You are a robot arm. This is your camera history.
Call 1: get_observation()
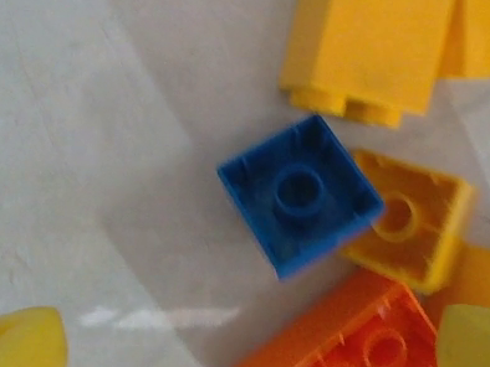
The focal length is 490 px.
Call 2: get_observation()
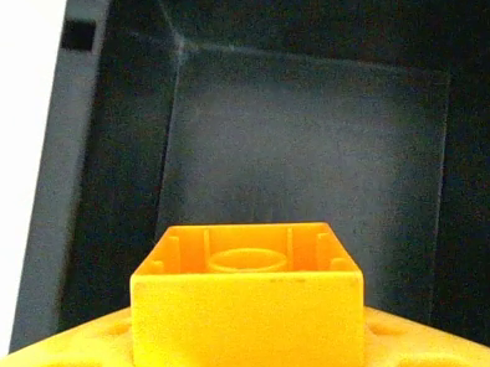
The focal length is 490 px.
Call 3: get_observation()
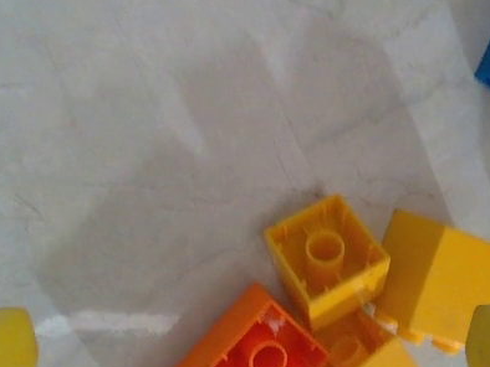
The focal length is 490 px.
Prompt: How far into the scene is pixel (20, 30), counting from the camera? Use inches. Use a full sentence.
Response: Pixel (20, 30) appears at a camera distance of 6.0 in.

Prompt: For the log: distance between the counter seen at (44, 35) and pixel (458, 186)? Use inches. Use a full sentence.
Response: The distance separating the counter seen at (44, 35) and pixel (458, 186) is roughly 6.6 in.

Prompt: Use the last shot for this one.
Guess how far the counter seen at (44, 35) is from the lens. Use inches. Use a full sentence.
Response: The counter seen at (44, 35) appears at a camera distance of 6.1 in.

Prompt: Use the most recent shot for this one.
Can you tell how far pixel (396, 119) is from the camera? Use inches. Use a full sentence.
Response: The depth of pixel (396, 119) is 7.5 in.

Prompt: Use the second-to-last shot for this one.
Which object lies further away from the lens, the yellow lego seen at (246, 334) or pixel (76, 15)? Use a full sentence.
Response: Given the yellow lego seen at (246, 334) and pixel (76, 15), the farther one from the lens is pixel (76, 15).

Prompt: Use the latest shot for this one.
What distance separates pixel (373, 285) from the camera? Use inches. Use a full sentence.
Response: The estimated depth of pixel (373, 285) from the camera is 6.8 in.

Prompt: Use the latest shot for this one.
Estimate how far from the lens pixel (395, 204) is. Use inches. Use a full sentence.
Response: By my estimate, pixel (395, 204) is 7.7 in from the camera.

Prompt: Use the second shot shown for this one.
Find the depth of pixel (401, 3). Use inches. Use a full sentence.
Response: Measured from the camera, pixel (401, 3) is 4.8 in away.

